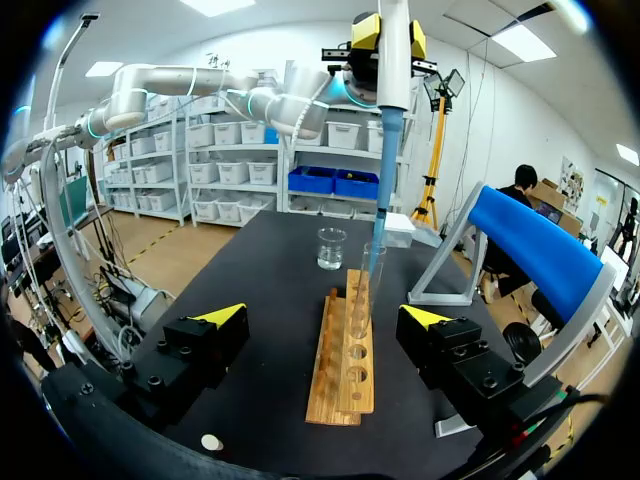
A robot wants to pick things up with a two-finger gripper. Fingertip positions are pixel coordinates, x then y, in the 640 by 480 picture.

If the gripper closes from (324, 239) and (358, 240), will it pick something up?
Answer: No

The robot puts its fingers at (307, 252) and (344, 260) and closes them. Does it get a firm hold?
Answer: No

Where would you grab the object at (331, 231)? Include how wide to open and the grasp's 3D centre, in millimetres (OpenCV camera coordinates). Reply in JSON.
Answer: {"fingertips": [[313, 244], [349, 247]], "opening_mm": 85, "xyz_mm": [16, 29, 496]}

